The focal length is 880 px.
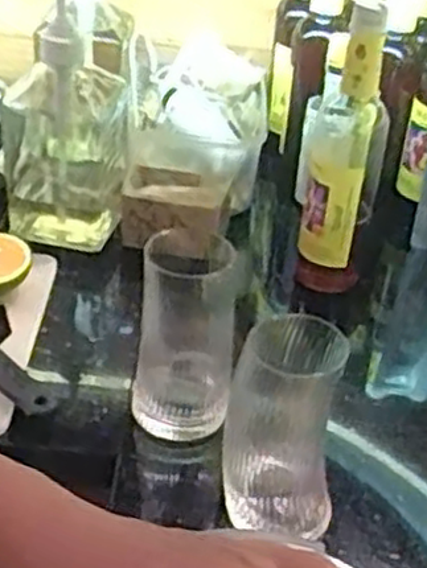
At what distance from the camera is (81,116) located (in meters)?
0.837

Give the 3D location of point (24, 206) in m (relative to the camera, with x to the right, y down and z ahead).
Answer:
(-0.188, -0.075, 0.892)

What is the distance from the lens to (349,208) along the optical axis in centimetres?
79.5

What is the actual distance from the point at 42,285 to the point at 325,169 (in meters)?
0.281

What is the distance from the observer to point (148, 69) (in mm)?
1031

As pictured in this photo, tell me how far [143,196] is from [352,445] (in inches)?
16.71

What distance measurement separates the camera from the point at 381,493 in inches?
41.19

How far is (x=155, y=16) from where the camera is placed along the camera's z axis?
1.140 meters

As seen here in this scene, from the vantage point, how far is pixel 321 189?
0.804 meters

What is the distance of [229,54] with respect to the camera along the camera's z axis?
3.402 feet

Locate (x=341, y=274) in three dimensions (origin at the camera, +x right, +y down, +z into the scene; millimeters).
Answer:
(127, -9, 865)

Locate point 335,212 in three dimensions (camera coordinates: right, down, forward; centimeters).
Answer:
(11.1, -6.5, 80.7)

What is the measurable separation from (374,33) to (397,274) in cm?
31.7

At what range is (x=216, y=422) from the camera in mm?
694

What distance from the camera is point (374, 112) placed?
789mm
